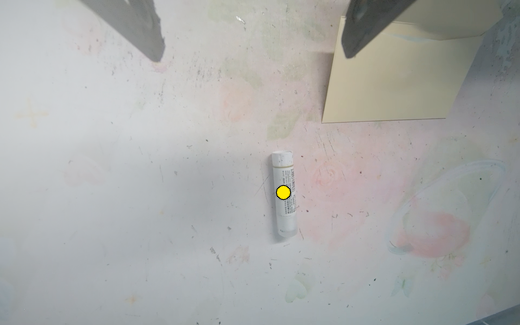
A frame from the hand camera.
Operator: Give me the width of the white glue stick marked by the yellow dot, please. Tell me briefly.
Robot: roughly 25 millimetres
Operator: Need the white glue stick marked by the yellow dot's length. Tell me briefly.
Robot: That's around 100 millimetres.
